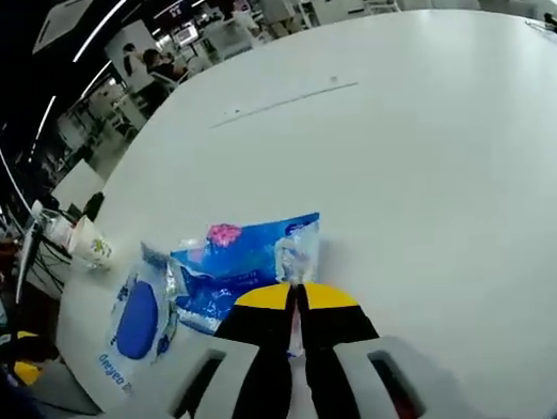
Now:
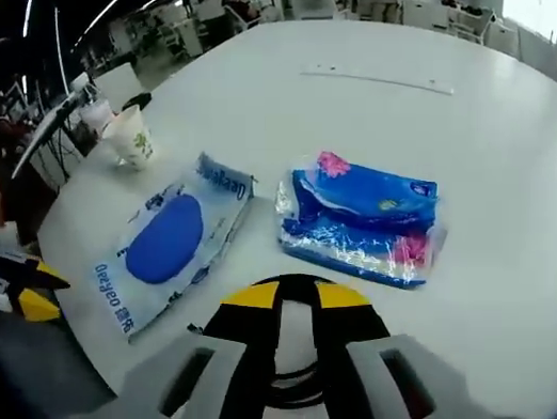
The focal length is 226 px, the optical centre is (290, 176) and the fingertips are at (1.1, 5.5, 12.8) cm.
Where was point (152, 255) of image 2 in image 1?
[131, 337]
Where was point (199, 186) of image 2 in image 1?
[146, 271]
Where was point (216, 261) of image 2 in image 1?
[170, 329]
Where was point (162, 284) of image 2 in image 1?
[143, 358]
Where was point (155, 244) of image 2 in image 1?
[131, 327]
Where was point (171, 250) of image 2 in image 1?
[141, 330]
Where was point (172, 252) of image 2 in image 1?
[143, 331]
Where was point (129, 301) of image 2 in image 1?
[128, 377]
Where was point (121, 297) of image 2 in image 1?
[123, 376]
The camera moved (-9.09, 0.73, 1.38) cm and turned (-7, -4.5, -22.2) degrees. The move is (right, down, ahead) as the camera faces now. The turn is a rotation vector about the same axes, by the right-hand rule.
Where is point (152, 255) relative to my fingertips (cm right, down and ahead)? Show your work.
In image 1: (131, 337)
Lens distortion: too large to triangulate
Depth by eye ≈ 18.5 cm
Right of the camera ≈ -13.9 cm
Down from the camera ≈ 8.0 cm
From the fingertips = (right, down, depth) - fingertips = (-13.9, 8.0, 18.5) - (1.1, 5.5, 12.8) = (-15.0, 2.5, 5.7) cm
Is that point where the fingertips would close? no
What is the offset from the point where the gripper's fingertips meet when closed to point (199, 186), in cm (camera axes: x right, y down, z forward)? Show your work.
In image 1: (146, 271)
Lens distortion: too large to triangulate
Depth by eye ≈ 23.5 cm
Right of the camera ≈ -10.2 cm
Down from the camera ≈ 1.1 cm
From the fingertips = (right, down, depth) - fingertips = (-10.2, 1.1, 23.5) - (1.1, 5.5, 12.8) = (-11.3, -4.4, 10.7) cm
Is that point where the fingertips would close? no
